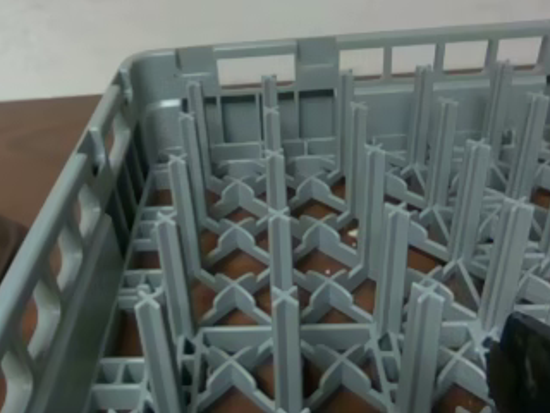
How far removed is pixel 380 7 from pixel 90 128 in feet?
1.169

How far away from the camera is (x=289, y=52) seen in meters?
0.425

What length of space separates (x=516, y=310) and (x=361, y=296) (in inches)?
3.05

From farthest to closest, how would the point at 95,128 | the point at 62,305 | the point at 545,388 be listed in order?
the point at 95,128, the point at 62,305, the point at 545,388

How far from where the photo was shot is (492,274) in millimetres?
280

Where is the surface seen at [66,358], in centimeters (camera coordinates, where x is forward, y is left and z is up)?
(24.1, 9.2, -6.7)

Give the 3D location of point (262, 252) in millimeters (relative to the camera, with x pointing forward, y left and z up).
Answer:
(349, 9, -28)

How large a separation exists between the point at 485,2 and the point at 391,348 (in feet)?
1.354

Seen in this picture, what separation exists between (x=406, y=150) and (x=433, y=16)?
0.627 feet

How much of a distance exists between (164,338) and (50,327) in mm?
51

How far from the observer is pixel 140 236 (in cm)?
37.1

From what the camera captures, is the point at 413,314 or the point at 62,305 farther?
the point at 62,305

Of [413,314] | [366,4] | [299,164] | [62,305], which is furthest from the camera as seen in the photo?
[366,4]

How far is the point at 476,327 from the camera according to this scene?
29.0cm

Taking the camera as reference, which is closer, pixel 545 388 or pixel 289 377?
pixel 545 388

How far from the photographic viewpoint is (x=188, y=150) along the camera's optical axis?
1.272 feet

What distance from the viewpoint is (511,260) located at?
27.0 centimetres

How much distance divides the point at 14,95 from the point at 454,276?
0.510m

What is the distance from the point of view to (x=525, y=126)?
1.203 feet

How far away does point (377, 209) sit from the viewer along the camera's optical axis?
0.327 metres

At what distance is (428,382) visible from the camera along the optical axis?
238 mm

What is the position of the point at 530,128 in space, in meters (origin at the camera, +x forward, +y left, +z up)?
(0.363, -0.157, 0.050)

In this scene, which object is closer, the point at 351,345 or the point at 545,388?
the point at 545,388
